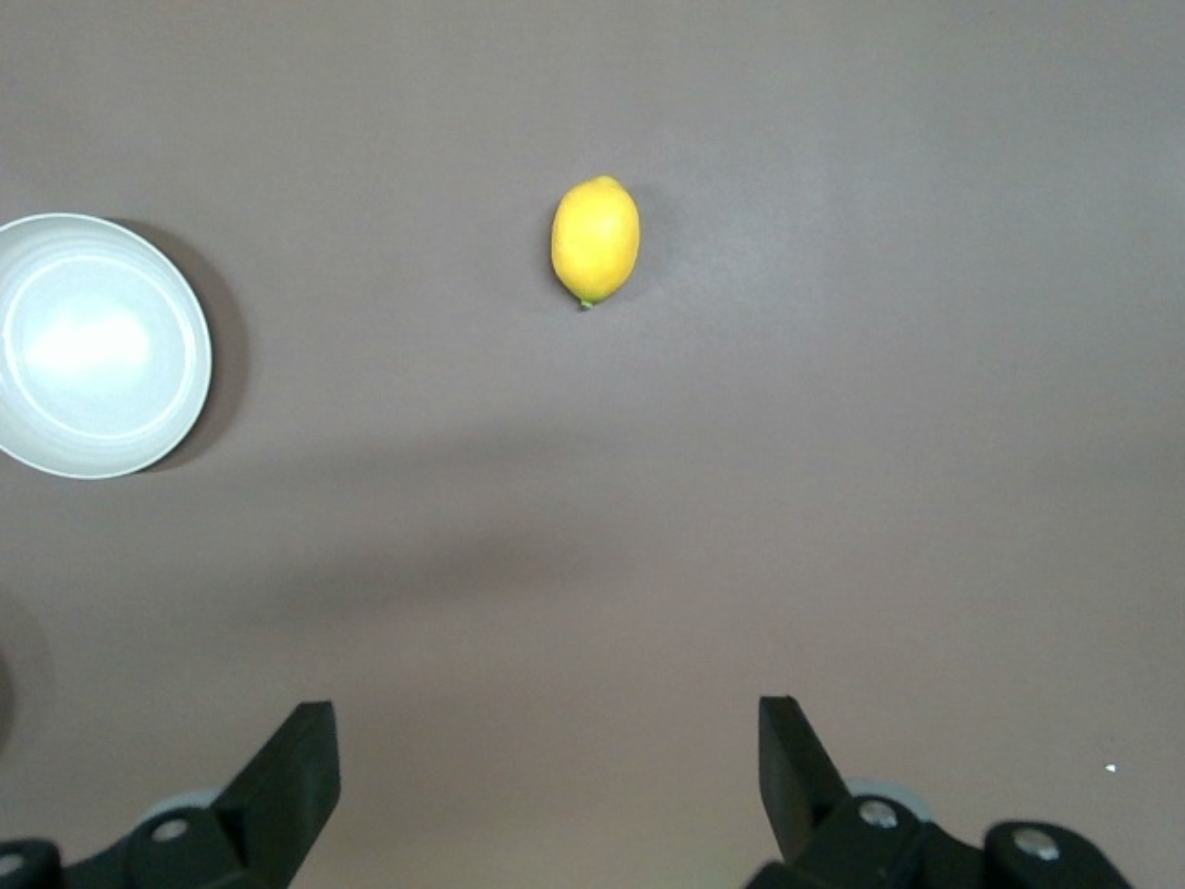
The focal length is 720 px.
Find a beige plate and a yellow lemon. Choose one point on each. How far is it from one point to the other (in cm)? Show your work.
Beige plate: pixel (93, 345), depth: about 54.7 cm
Yellow lemon: pixel (593, 239), depth: about 50.4 cm
Difference across the image: about 39.1 cm
Depth difference = 54.7 - 50.4 = 4.3 cm
Total distance = sqrt(difference across the image^2 + depth difference^2) = sqrt(39.1^2 + 4.3^2) = 39.3 cm
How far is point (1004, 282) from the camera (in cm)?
56.7
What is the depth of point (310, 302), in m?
0.56
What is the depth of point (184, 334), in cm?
54.4
